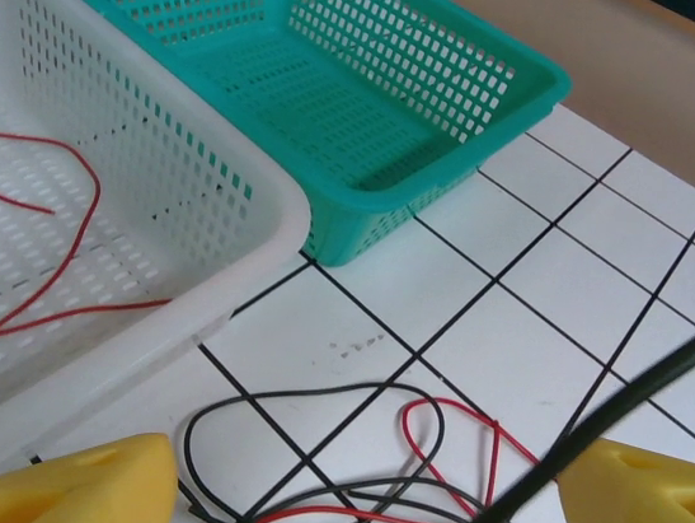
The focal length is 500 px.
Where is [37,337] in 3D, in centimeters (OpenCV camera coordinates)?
(-17.6, 4.3, 28.6)

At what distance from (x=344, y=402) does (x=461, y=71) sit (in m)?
0.307

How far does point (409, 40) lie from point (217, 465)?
0.392 m

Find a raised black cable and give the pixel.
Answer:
[666, 377]

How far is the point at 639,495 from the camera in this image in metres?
0.068

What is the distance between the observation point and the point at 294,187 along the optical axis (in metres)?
0.254

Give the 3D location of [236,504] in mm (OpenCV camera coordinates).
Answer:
(-56, 124, 252)

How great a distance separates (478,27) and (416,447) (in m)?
0.340

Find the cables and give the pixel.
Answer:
(336, 485)

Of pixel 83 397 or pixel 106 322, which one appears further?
pixel 106 322

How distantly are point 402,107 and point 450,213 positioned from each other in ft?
0.435

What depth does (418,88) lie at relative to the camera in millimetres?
476

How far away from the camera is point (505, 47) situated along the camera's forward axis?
414 millimetres

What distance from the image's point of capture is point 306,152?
435 millimetres

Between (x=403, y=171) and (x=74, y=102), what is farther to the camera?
(x=403, y=171)

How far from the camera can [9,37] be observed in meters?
0.374

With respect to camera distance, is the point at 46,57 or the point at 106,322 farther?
the point at 46,57

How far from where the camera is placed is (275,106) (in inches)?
18.51

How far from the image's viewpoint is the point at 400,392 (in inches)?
12.16
